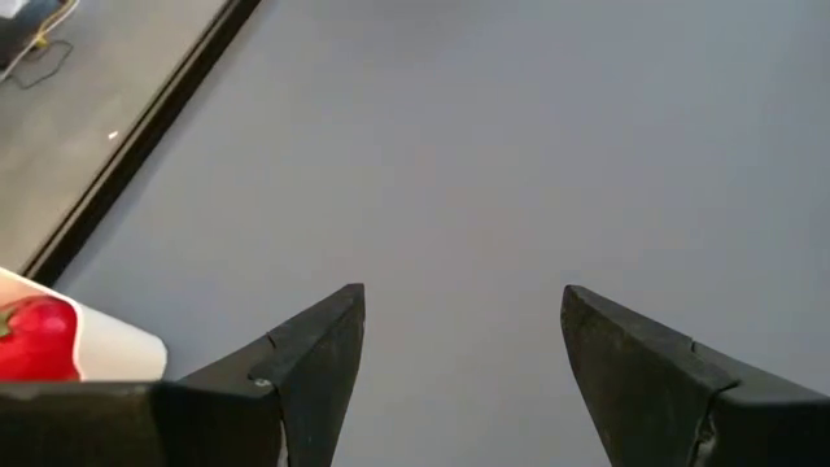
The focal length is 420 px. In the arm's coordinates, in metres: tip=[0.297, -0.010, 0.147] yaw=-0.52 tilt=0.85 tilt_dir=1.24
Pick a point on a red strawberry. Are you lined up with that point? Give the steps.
Red strawberry: pixel (39, 318)
Going straight down, the gripper lands at: (492, 392)
Offset right in the image ≈ -0.272 m
Offset up in the image ≈ 0.041 m
Image right, in the arm's axes = (cos(yaw), sin(yaw)) = (cos(-0.52), sin(-0.52)) = (0.868, -0.497)
Image up, in the arm's axes = (-sin(yaw), cos(yaw)) = (0.497, 0.868)
Move = offset right · image right + offset up · image up = -0.272 · (0.868, -0.497) + 0.041 · (0.497, 0.868) = (-0.216, 0.171) m
Target = tip + move = (0.297, -0.010) + (-0.216, 0.171) = (0.081, 0.161) m
Length of the move = √((-0.216)² + 0.171²) = 0.275 m
Lined up (within 0.02 m)? 0.275 ≥ 0.02, so no
